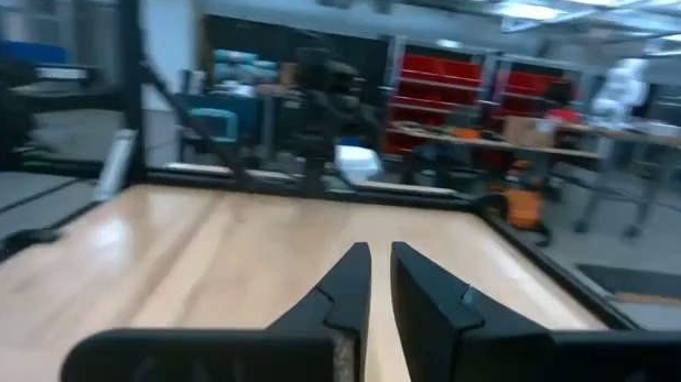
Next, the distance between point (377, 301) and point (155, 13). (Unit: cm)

461.4 cm.

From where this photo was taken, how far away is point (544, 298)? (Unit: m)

0.470 m.

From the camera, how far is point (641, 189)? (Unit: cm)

374.5 cm.

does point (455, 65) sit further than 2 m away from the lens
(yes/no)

Yes.

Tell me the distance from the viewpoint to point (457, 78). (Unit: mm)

3999 mm.

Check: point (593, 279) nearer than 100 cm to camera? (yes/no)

No.

